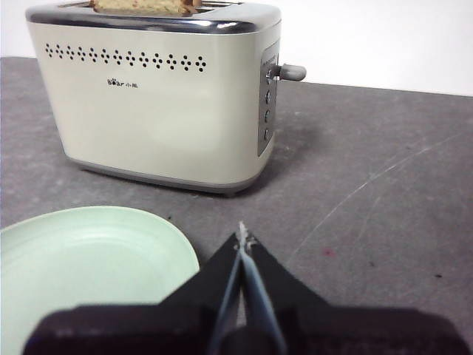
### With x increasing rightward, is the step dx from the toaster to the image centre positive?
Yes.

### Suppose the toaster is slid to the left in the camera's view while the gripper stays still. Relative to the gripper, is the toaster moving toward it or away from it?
Away from it.

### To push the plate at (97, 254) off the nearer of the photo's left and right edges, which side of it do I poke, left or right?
Right.

